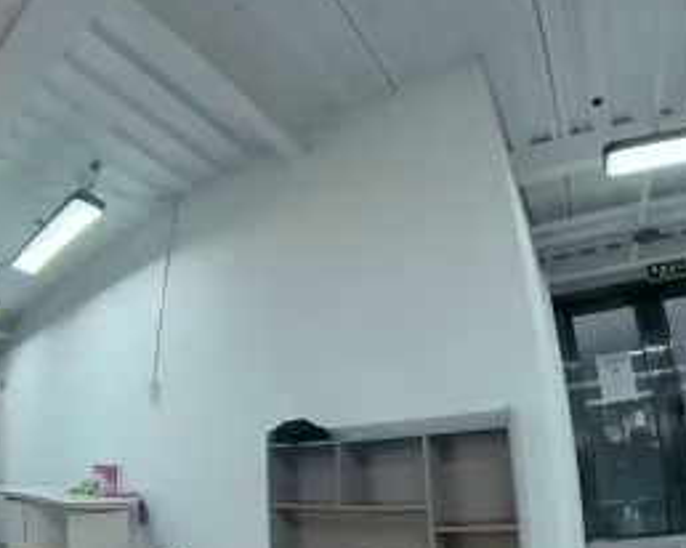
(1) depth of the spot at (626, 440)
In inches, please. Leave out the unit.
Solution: 108.8
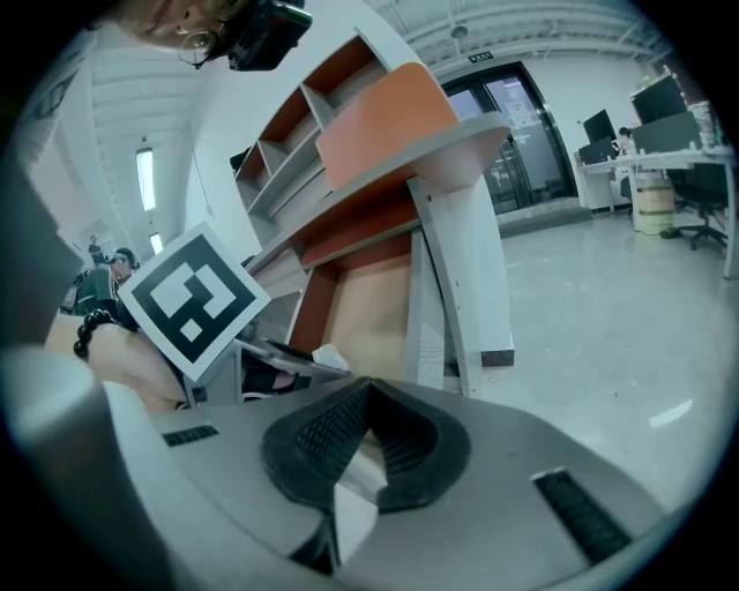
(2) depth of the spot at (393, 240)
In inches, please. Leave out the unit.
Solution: 8.8
